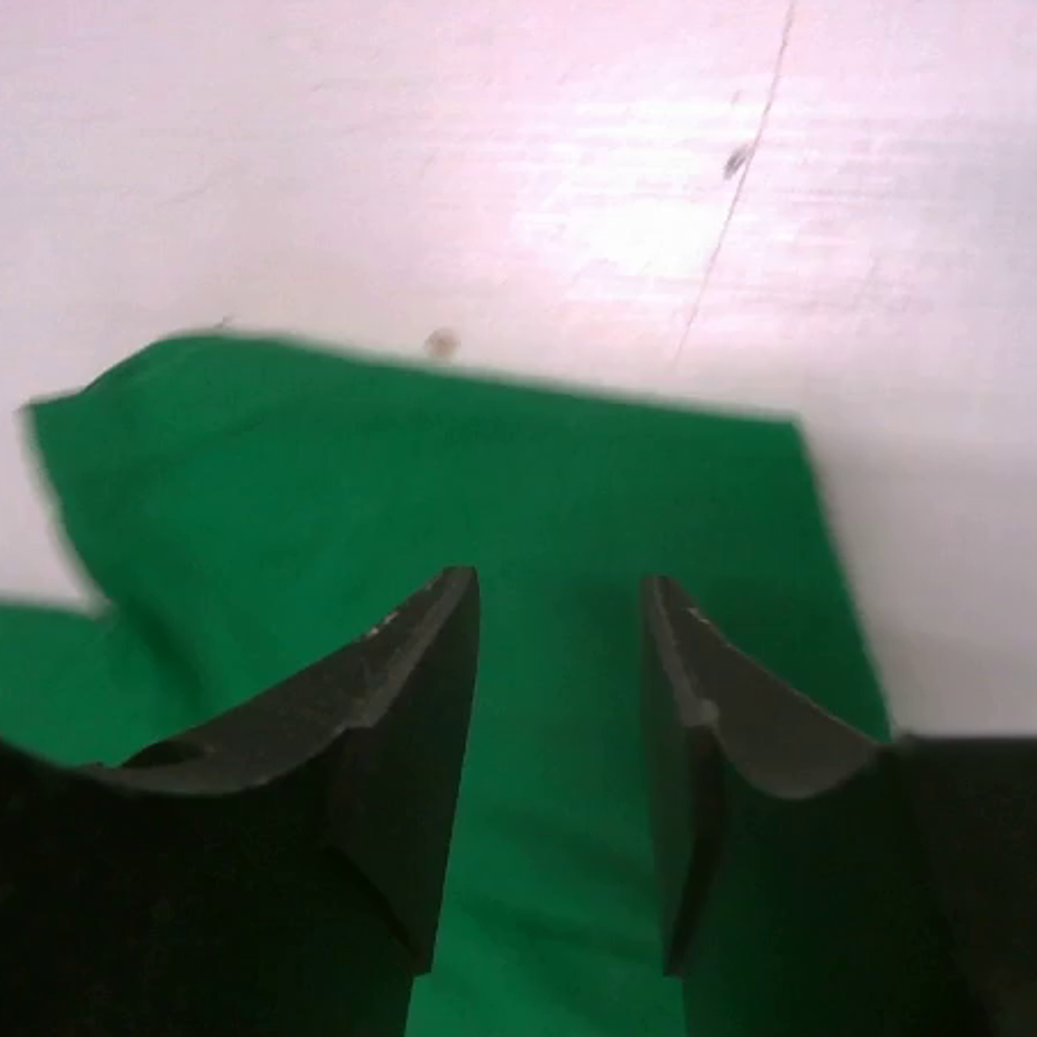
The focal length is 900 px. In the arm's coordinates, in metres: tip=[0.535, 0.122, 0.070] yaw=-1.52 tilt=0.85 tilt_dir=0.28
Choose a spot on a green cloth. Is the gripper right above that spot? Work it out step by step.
Green cloth: pixel (260, 492)
Where the gripper would land: (619, 562)
Offset right in the picture ≈ -0.088 m
Offset up in the picture ≈ 0.014 m
Picture right, in the arm's axes = (cos(yaw), sin(yaw)) = (cos(-1.52), sin(-1.52)) = (0.051, -0.999)
Picture up, in the arm's axes = (-sin(yaw), cos(yaw)) = (0.999, 0.051)
Move = offset right * picture right + offset up * picture up = -0.088 * (0.051, -0.999) + 0.014 * (0.999, 0.051) = (0.009, 0.089) m
Target = tip + move = (0.535, 0.122) + (0.009, 0.089) = (0.544, 0.211) m
Distance to move = sqrt(0.009^2 + 0.089^2) = 0.089 m
Lined up (within 0.02 m)? 0.089 >= 0.02, so no
